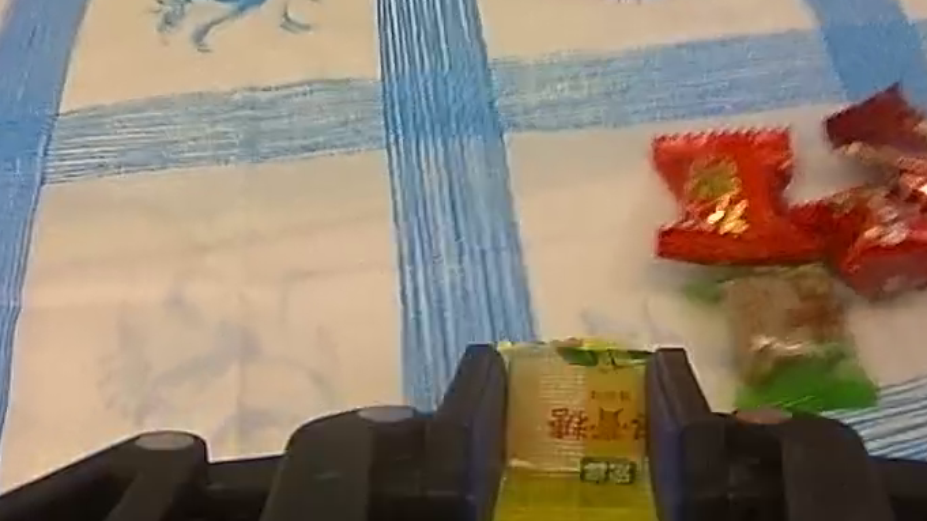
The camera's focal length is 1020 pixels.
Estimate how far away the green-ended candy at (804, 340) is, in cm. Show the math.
Actual span ≈ 2.5 cm
Edge pixels: (732, 353), (852, 333)
Span in the image = √((852 − 732)² + (353 − 333)²) = 122 px
Distance = focal length × actual span / span in the image = 1020 × 2.5 / 122 = 20.9 cm
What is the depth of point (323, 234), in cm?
23.0
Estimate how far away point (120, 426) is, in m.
0.190
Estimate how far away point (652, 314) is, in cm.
21.7
